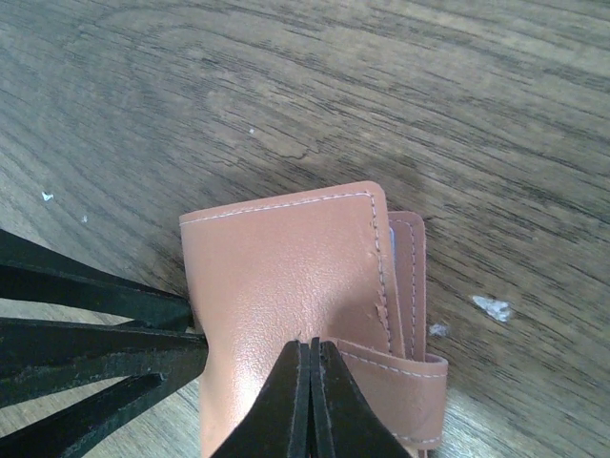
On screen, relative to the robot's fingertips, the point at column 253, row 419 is lower.
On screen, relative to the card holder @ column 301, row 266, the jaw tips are lower.
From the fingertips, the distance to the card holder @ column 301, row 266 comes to 26 millimetres.
